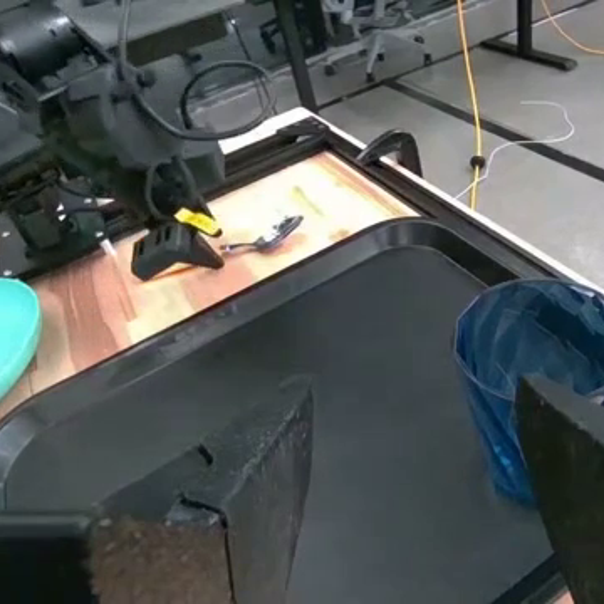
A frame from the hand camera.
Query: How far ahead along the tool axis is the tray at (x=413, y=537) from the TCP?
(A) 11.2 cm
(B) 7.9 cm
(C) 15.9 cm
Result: C
